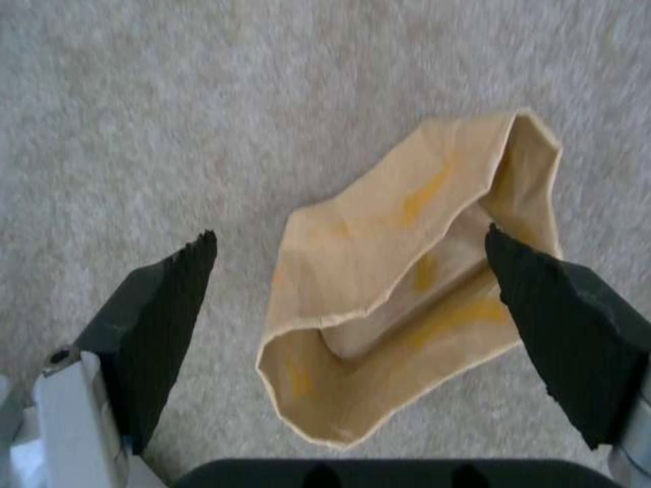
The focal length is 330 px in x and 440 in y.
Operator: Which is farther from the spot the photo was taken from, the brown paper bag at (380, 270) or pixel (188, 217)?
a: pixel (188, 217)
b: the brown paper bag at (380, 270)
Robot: a
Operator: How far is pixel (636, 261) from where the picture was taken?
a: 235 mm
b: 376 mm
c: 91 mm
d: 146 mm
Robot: a
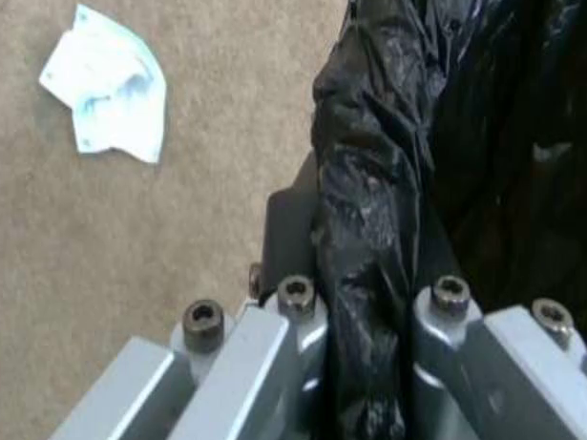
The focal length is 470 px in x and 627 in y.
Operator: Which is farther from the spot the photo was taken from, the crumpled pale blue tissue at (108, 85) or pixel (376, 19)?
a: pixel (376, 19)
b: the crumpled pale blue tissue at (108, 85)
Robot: b
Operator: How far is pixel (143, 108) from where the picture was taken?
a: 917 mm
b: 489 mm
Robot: b
